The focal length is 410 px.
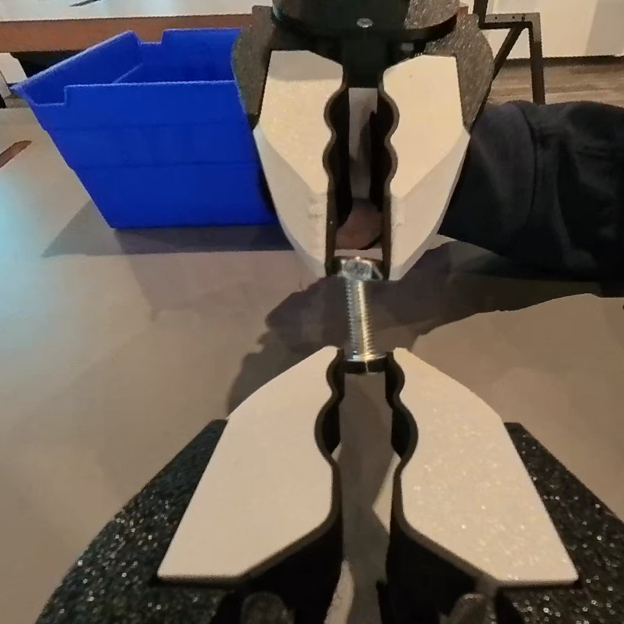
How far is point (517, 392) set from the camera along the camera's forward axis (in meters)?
0.203

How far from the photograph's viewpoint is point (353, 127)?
18.8 cm

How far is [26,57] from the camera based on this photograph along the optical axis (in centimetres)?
74.7

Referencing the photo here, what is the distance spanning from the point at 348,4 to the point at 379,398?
0.166m

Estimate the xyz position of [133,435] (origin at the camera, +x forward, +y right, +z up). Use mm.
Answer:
(212, -88, -65)

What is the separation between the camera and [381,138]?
16.3 centimetres

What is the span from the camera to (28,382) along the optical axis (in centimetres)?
25.1

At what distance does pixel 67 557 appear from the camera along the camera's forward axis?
0.165 meters

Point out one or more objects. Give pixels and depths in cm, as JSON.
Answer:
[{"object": "grey table", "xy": [63, 343], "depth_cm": 27.7}]

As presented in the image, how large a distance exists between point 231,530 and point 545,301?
0.860ft

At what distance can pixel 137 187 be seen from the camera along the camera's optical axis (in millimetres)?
358

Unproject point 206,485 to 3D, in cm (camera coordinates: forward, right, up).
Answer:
(7.7, -2.0, -3.4)

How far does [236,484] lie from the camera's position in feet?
0.251
